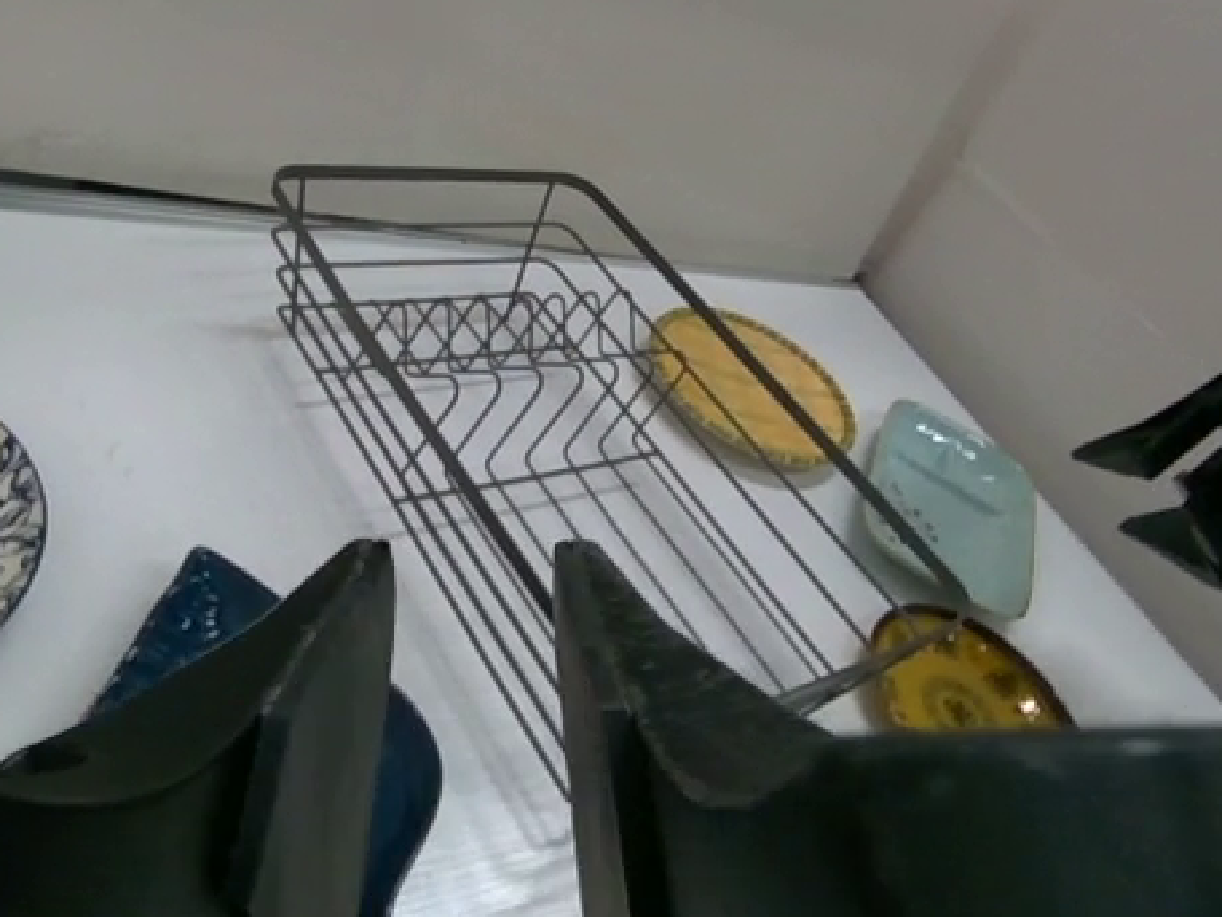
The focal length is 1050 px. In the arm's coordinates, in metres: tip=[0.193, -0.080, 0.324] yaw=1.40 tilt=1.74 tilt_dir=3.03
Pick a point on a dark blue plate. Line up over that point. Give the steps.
Dark blue plate: pixel (213, 599)
Going straight down, the gripper lands: below the picture
Error right in the picture ≈ -0.035 m
Error up in the picture ≈ 0.213 m
Picture right, in the arm's axes = (cos(yaw), sin(yaw)) = (cos(1.40), sin(1.40)) = (0.170, 0.985)
Picture up, in the arm's axes = (-sin(yaw), cos(yaw)) = (-0.985, 0.170)
Move = error right × picture right + error up × picture up = -0.035 × (0.170, 0.985) + 0.213 × (-0.985, 0.170) = (-0.216, 0.002) m
New position = tip + move = (0.193, -0.080) + (-0.216, 0.002) = (-0.023, -0.078) m
Length of the move = √((-0.216)² + 0.002²) = 0.216 m
Lined up before the move (within 0.02 m)? 0.216 ≥ 0.02, so no
